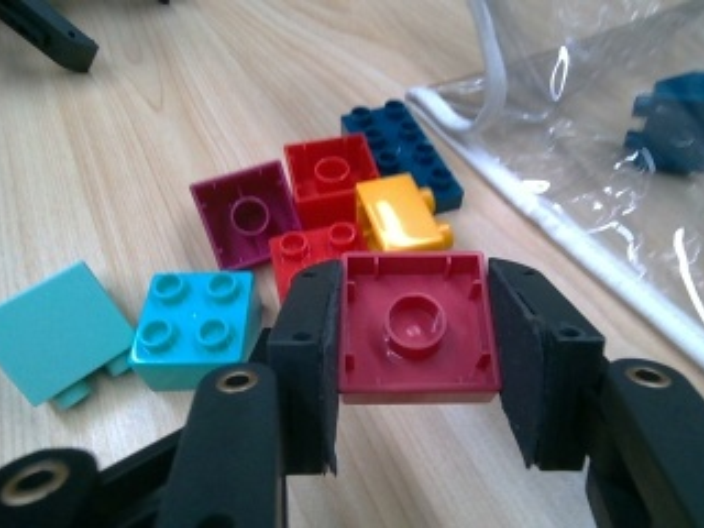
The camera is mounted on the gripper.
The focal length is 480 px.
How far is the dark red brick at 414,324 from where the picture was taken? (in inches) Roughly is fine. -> 4 in
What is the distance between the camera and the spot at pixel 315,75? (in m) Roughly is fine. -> 0.26 m
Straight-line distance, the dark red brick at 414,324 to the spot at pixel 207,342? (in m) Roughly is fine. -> 0.07 m
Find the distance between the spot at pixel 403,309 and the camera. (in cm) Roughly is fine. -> 10 cm
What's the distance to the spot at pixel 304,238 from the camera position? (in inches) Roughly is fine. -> 6 in
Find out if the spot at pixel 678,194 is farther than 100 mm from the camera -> Yes
